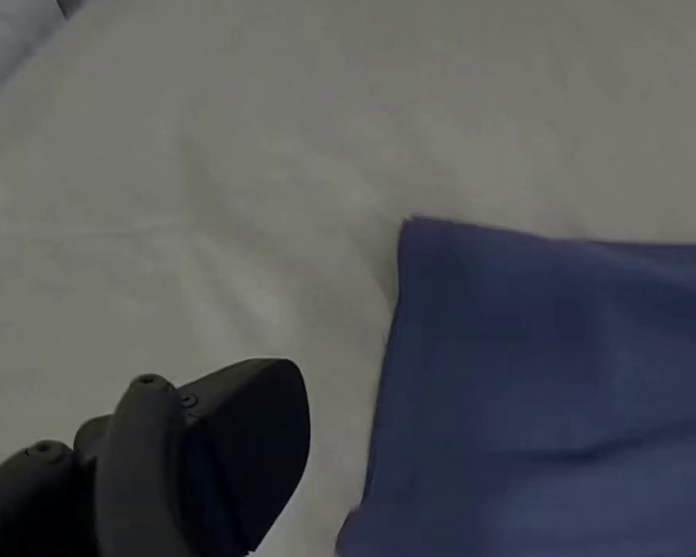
how far is pixel x=596, y=145 from pixel x=138, y=64 in real life
(in cm)

~47.5 cm

Can you tell how far pixel x=165, y=94 is from the camera? (in cm)

~39.3 cm

Is pixel x=224, y=414 or pixel x=239, y=152 the nearer one?

Pixel x=224, y=414

Measure how far pixel x=381, y=446 and pixel x=224, y=414 are from each other. (in cm)

~13.7 cm

What is the depth value of pixel x=381, y=446? (in cm)

~20.5 cm

Need depth of pixel x=596, y=145 from the camera. (in cm)

~24.7 cm

Between pixel x=138, y=64 and pixel x=534, y=522, what's closest to the camera?

Pixel x=534, y=522

